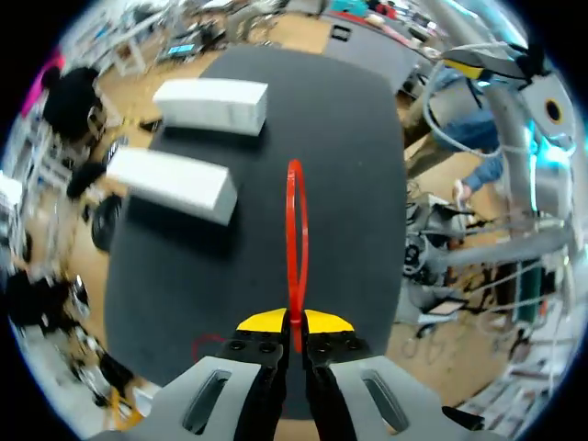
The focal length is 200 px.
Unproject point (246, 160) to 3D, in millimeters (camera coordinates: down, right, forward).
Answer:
(-145, -112, 395)

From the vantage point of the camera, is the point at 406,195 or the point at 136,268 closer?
the point at 136,268

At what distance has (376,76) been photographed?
56.9cm

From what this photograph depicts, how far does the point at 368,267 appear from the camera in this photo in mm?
387

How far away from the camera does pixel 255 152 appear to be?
15.88 inches

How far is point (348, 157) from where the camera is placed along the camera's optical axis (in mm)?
439

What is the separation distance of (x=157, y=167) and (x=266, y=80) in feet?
1.43

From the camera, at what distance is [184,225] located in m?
0.34

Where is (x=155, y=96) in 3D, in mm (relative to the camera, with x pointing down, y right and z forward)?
(-305, -333, 283)

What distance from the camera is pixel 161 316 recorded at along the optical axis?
29.3 centimetres

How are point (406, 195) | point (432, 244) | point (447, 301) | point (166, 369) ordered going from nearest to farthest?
point (166, 369) < point (406, 195) < point (447, 301) < point (432, 244)

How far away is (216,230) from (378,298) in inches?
14.34

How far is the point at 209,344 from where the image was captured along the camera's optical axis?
30.1cm

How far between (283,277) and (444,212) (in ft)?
3.78

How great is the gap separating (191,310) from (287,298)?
0.19m

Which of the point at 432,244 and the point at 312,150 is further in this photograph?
the point at 432,244

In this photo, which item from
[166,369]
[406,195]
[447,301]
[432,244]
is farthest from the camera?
[432,244]

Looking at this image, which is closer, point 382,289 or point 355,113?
point 382,289

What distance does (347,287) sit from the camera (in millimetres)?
371

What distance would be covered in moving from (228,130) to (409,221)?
3.772 feet

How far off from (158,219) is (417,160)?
4.070 feet

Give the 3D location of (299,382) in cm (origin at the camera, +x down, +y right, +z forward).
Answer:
(31.9, 0.1, 30.6)

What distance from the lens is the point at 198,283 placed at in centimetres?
32.5
